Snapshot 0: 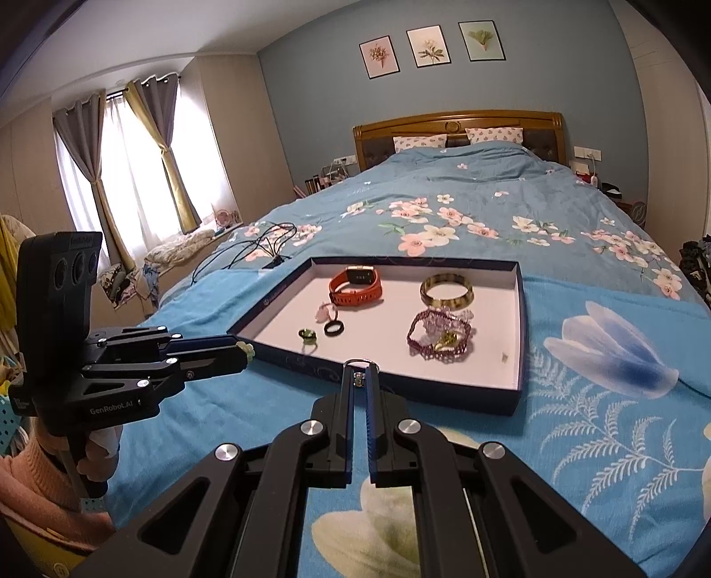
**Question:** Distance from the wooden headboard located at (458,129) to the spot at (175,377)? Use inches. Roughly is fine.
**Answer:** about 90 inches

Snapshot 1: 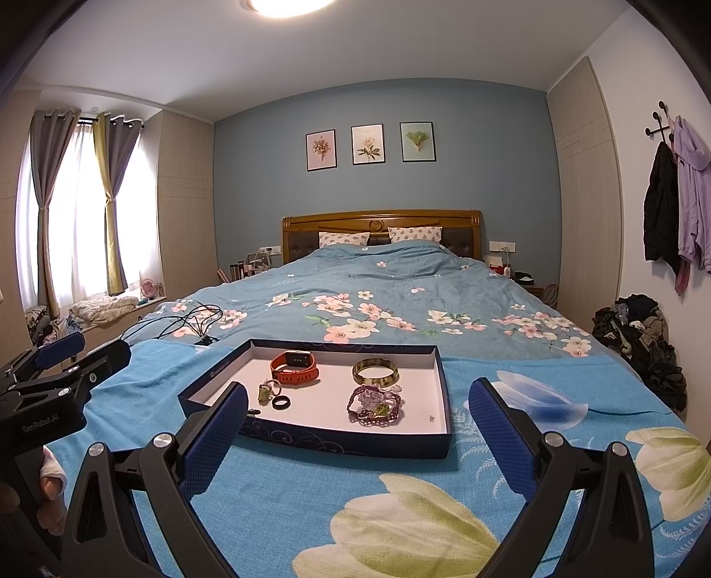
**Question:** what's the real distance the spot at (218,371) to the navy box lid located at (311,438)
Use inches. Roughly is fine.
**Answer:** about 8 inches

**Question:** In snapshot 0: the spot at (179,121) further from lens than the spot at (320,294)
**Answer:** yes

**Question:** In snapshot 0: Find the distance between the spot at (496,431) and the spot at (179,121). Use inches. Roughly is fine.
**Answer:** about 121 inches

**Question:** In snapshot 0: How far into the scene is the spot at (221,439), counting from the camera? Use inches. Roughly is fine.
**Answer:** about 8 inches

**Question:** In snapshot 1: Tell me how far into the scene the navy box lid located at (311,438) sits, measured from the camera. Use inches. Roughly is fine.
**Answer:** about 9 inches

